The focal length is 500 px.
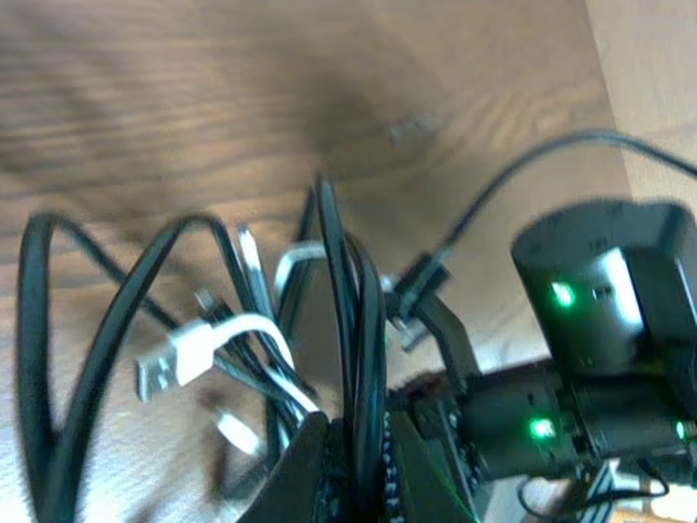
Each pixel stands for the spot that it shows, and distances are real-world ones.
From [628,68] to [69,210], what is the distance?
0.789 meters

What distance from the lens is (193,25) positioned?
0.971ft

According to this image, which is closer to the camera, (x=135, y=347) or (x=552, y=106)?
(x=135, y=347)

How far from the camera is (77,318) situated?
0.783 feet

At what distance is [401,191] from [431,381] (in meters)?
0.179

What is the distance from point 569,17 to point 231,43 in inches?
22.86

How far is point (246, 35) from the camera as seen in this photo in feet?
1.051

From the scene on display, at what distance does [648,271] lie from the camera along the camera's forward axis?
0.580ft

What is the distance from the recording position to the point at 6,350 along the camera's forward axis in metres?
0.219

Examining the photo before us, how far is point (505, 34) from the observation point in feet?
1.830

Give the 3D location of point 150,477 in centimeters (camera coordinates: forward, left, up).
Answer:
(25.4, 10.1, -11.1)

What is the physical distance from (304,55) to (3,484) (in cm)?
30.1

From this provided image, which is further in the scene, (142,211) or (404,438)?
(142,211)

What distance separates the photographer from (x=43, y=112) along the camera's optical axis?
0.238m

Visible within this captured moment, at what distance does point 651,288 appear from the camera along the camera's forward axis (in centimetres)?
18.0

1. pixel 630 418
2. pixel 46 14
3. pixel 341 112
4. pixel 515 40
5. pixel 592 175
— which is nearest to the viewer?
pixel 630 418

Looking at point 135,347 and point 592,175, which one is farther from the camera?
point 592,175

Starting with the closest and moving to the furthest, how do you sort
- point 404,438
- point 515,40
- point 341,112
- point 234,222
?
point 404,438, point 234,222, point 341,112, point 515,40

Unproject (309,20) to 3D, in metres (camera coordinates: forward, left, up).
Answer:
(0.359, 0.028, 0.174)

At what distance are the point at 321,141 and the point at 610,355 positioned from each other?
236 mm

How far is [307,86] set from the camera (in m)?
0.351

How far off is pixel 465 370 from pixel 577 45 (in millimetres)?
623

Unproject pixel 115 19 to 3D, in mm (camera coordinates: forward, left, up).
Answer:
(265, 124, 129)
